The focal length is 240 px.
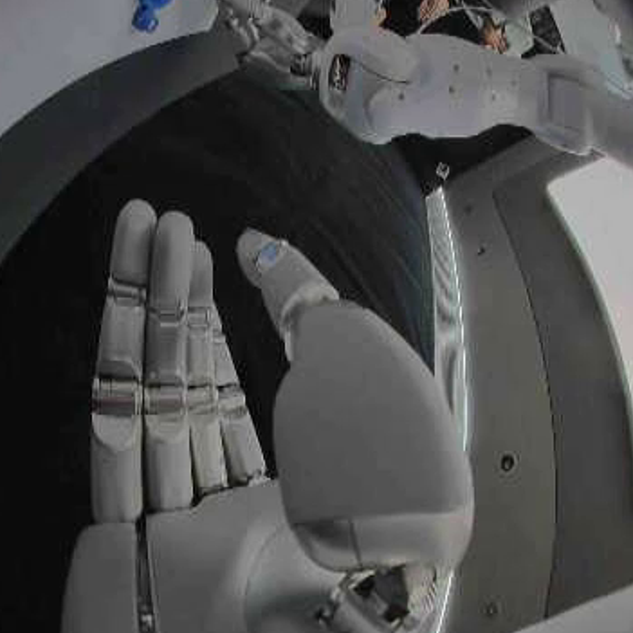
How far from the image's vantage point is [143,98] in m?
0.240

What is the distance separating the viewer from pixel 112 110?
0.195 metres

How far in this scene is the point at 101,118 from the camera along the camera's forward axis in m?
0.183

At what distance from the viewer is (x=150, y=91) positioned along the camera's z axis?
0.804 ft

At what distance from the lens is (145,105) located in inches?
10.11

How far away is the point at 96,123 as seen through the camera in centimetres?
18.0

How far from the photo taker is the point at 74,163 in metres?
0.181

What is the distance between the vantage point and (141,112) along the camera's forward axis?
260 mm
